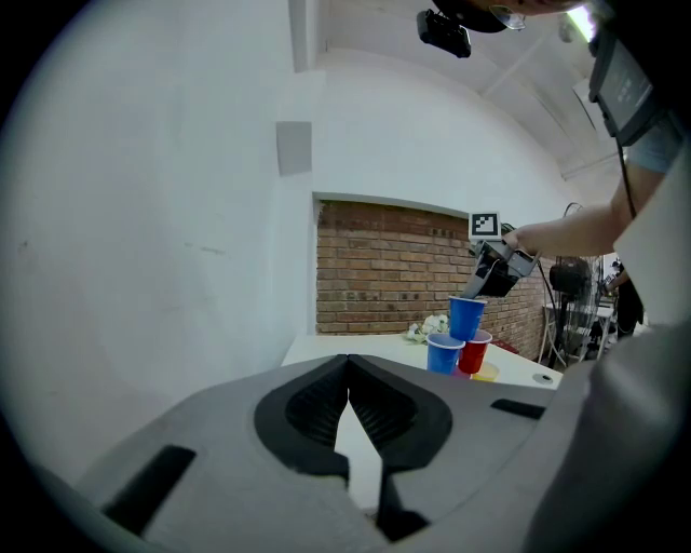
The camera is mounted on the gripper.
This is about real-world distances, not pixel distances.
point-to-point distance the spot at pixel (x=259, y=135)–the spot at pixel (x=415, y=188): 29.6 in
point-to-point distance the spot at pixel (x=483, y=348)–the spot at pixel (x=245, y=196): 26.7 in
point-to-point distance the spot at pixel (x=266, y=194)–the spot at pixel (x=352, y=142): 21.6 in
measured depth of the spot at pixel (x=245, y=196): 15.6 in
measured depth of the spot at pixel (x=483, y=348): 9.6 in
